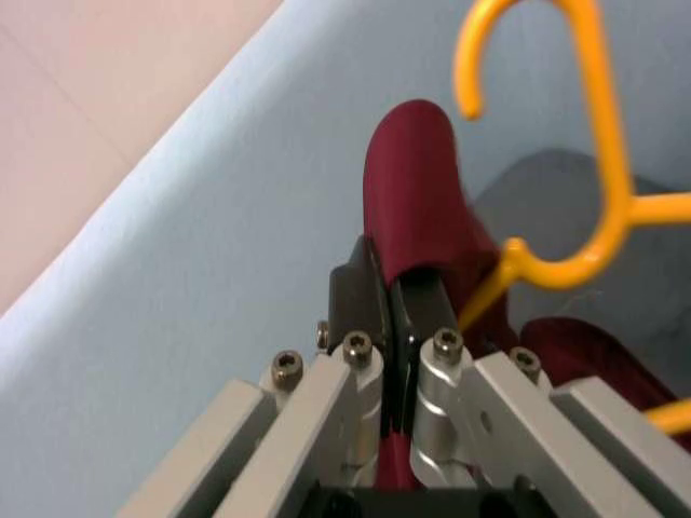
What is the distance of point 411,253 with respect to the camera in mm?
122

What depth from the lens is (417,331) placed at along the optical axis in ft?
0.331

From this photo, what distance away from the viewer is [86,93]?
19.95 inches

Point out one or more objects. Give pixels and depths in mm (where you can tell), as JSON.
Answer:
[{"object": "dark red garment", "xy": [418, 179], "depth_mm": 134}, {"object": "yellow hanger", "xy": [607, 139]}]

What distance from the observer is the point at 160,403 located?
57.3 centimetres

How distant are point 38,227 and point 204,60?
0.324 m

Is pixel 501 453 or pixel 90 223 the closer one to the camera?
pixel 501 453

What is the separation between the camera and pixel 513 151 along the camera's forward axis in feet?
2.104

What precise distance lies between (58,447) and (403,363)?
2.168ft

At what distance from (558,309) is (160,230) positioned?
1.759 ft

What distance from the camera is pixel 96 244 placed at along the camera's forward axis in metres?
0.490

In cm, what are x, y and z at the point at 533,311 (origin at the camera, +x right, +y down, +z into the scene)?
(25.7, 5.2, 47.0)

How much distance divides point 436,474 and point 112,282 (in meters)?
0.517

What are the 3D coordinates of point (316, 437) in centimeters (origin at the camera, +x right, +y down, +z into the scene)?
(-0.5, 2.6, 6.8)

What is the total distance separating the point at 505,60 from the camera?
56.6cm

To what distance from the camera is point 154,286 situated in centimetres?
50.2

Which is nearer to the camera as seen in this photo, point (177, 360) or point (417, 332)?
point (417, 332)
